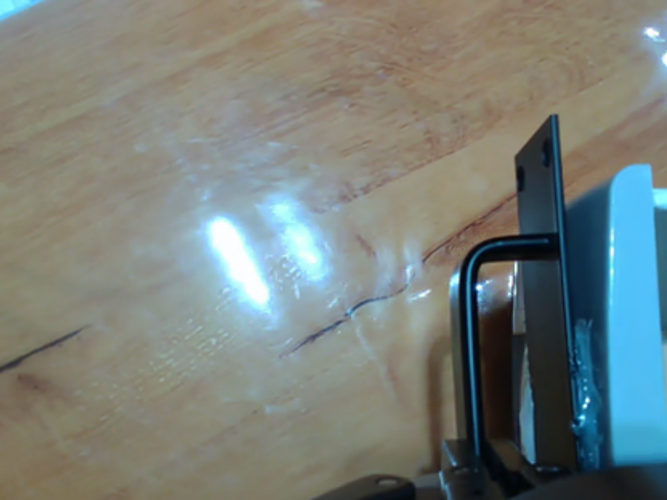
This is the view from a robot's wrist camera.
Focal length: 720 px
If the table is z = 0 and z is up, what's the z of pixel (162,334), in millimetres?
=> 0
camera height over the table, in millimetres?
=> 378
